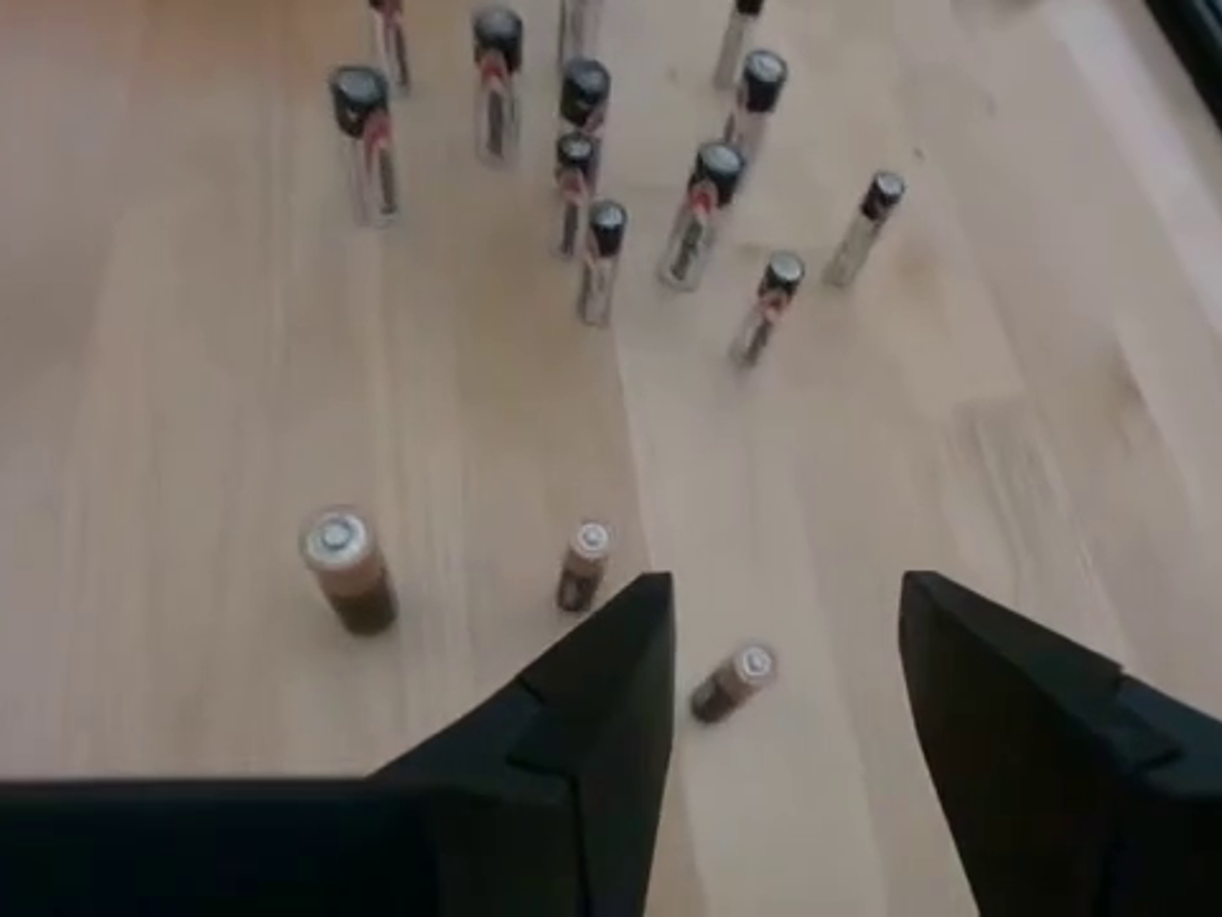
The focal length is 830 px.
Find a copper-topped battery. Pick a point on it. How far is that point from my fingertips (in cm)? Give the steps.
Where the fingertips would meet: pixel (790, 605), depth ~ 10.9 cm
Copper-topped battery: pixel (339, 546), depth ~ 15.8 cm
Forward = object depth - fingertip depth = 15.8 - 10.9 = 4.9 cm
Right of the fingertips ~ -8.2 cm
Down from the fingertips ~ -0.3 cm
Total distance = sqrt(forward**2 + right**2 + down**2) = sqrt(4.9**2 + (-8.2)**2 + (-0.3)**2) = 9.6 cm
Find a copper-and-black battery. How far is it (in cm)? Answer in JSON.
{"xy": [719, 164], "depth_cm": 22.7}
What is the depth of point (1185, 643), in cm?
24.9
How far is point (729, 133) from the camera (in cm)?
27.0
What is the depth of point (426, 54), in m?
0.289
